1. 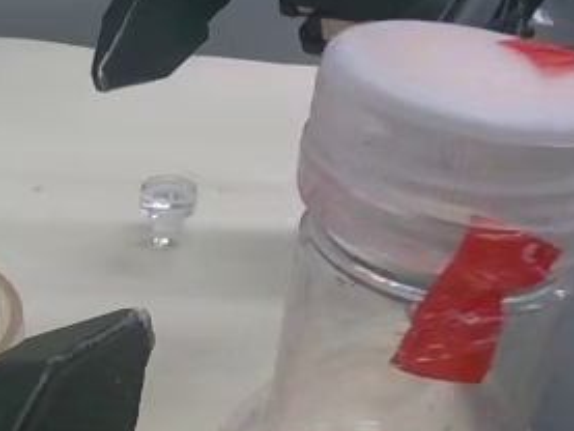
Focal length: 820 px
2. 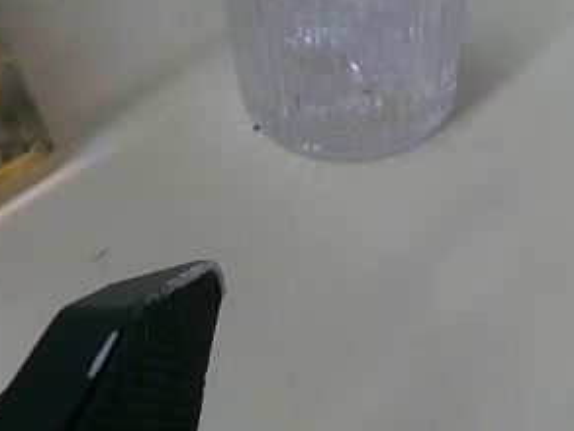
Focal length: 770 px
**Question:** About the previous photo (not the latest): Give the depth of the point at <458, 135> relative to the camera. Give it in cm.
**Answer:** 8.1 cm

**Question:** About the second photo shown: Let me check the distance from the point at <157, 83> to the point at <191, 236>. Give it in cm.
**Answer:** 6.3 cm

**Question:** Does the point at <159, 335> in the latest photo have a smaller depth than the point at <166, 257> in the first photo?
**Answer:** yes

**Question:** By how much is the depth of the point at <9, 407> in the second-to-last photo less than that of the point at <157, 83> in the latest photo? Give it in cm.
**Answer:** 18.2 cm

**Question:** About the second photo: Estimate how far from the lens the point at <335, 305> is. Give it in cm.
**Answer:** 19.5 cm

